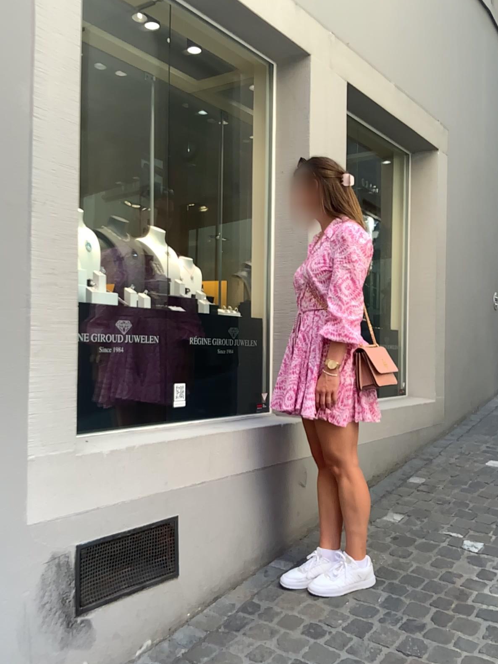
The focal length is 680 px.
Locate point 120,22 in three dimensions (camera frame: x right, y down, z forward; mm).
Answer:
(-643, -1549, 3446)

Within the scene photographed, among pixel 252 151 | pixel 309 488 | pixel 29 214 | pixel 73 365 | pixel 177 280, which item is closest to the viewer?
pixel 29 214

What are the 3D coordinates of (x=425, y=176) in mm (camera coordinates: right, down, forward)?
(1230, -1079, 4705)

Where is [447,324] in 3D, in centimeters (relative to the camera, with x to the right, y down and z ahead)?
(142, -5, 481)

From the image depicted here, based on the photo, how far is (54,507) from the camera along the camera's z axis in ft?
6.49

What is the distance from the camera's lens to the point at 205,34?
3096 millimetres

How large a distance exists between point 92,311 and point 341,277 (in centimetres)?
96

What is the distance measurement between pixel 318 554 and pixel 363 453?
112 cm

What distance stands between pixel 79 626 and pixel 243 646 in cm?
58

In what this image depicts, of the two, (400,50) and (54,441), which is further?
(400,50)

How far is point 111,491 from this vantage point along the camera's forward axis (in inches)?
85.5

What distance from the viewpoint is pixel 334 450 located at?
2649 millimetres

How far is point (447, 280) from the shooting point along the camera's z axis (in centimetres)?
479

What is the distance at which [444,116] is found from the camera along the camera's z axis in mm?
4824

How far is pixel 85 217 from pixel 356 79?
157 centimetres

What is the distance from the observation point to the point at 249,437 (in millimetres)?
2841

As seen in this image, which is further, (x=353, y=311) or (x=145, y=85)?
(x=145, y=85)

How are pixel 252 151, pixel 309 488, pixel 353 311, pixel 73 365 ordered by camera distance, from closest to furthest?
pixel 73 365 → pixel 353 311 → pixel 309 488 → pixel 252 151

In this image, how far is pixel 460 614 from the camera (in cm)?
243

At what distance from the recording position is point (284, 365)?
271 cm

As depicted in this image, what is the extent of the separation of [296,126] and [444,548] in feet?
6.86

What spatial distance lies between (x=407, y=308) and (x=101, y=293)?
264 cm

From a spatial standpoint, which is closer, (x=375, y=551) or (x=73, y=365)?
(x=73, y=365)
